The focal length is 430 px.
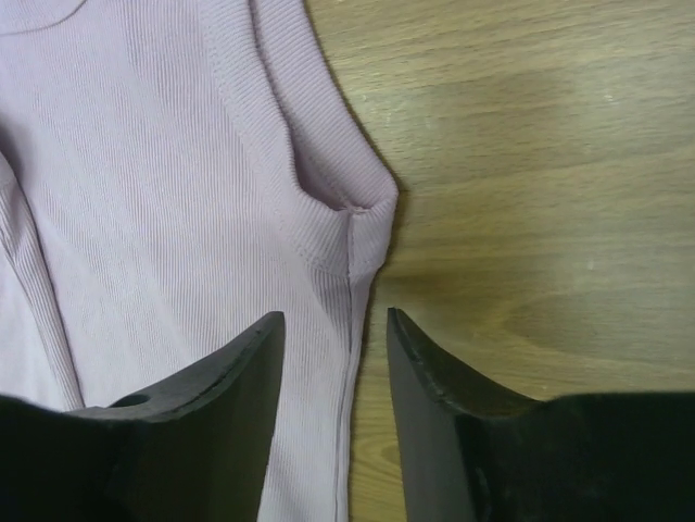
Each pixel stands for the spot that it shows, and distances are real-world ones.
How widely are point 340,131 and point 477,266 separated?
0.071 m

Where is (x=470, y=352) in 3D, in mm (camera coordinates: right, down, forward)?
(48, 35, 168)

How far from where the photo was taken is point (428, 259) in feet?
0.534

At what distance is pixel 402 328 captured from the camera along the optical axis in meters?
0.120

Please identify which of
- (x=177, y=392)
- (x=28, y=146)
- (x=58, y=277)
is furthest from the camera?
(x=58, y=277)

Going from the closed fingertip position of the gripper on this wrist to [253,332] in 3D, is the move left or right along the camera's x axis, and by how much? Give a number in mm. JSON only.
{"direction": "left", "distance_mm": 22}

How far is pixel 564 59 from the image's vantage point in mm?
129

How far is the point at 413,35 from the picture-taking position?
141 mm

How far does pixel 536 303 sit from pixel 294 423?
0.127 meters

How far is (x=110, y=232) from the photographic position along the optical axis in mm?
214

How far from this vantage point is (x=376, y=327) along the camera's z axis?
7.08 inches

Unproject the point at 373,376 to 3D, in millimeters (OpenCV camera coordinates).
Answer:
(10, 49, 187)

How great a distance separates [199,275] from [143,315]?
0.156ft

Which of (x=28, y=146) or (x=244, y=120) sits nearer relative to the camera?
(x=244, y=120)

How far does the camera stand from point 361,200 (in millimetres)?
165

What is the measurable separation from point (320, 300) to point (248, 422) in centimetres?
9.2

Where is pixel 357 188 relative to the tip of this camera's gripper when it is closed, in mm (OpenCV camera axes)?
(8, -48, 14)

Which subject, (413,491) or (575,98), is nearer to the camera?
(413,491)

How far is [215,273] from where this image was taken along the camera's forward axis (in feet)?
0.653

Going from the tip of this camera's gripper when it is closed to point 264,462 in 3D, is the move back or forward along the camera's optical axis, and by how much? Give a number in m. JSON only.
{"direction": "back", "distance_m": 0.039}

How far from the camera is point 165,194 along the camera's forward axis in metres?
0.195

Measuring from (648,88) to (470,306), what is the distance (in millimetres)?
88

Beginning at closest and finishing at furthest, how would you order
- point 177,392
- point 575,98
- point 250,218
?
point 177,392 → point 575,98 → point 250,218

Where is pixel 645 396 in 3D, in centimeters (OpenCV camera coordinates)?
(2.3, 1.0, 3.4)

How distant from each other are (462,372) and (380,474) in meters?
0.137

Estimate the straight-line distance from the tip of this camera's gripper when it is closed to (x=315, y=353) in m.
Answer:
0.050

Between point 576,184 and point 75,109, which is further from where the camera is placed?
point 75,109
